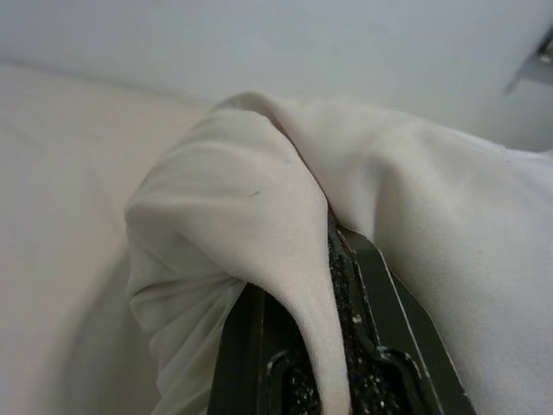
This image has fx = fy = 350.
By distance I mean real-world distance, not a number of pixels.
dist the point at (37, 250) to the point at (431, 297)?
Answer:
approximately 0.443 m
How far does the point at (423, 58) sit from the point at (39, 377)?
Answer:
approximately 0.983 m
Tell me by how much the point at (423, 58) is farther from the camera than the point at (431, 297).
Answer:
approximately 0.829 m
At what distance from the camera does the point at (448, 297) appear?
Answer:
approximately 0.069 m
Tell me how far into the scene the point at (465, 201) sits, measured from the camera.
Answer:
approximately 0.092 m
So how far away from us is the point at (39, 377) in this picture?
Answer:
approximately 0.302 m
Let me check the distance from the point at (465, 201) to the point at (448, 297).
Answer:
approximately 0.034 m
